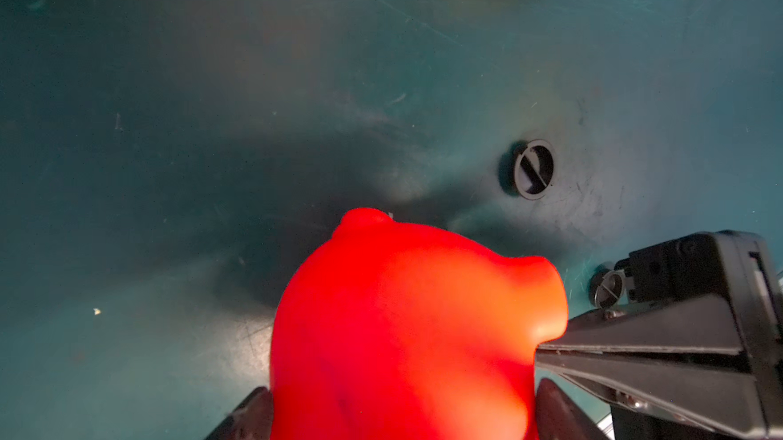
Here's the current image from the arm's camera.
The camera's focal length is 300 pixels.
Input: What's the distance between the gripper's fingertips and the red piggy bank near 415,320 in m?
Output: around 0.020 m
